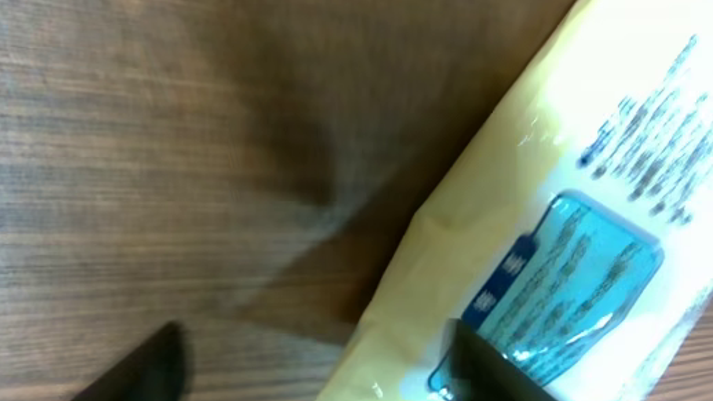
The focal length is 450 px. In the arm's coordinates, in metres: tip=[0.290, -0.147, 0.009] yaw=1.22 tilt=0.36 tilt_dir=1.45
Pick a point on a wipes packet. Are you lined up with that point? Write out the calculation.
Wipes packet: at (581, 228)
Where the gripper would land: (282, 283)
Error right in the picture ≈ 0.064 m
Error up in the picture ≈ 0.019 m
Picture right, in the arm's axes = (cos(yaw), sin(yaw)) = (cos(1.22), sin(1.22)) = (0.344, 0.939)
Picture up, in the arm's axes = (-sin(yaw), cos(yaw)) = (-0.939, 0.344)
Move = error right * picture right + error up * picture up = 0.064 * (0.344, 0.939) + 0.019 * (-0.939, 0.344) = (0.004, 0.067) m
Goal = tip + move = (0.290, -0.147) + (0.004, 0.067) = (0.294, -0.080) m
Length of the move = sqrt(0.004^2 + 0.067^2) = 0.067 m
Lined up (within 0.02 m)? 0.067 >= 0.02, so no
